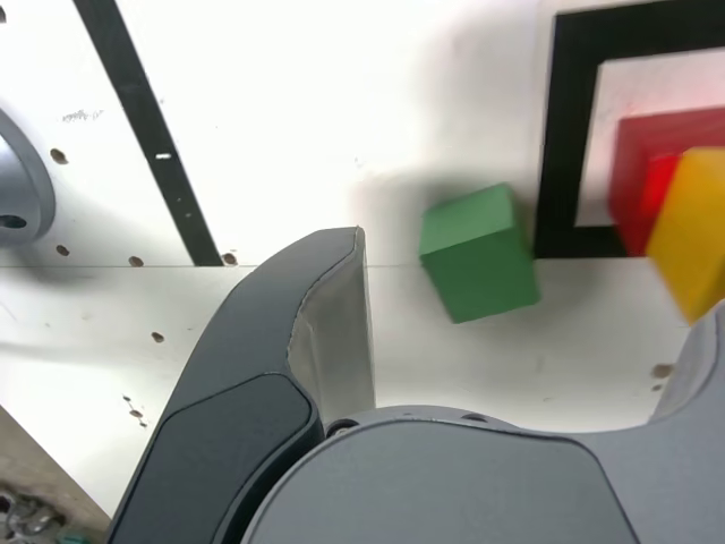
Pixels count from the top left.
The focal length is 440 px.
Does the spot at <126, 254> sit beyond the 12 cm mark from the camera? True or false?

true

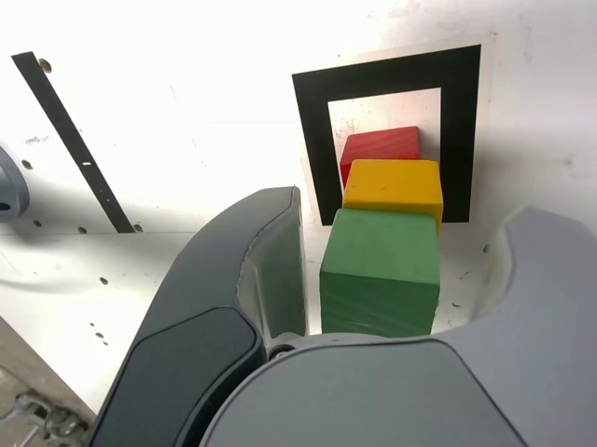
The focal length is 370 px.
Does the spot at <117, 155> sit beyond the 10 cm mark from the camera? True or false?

true

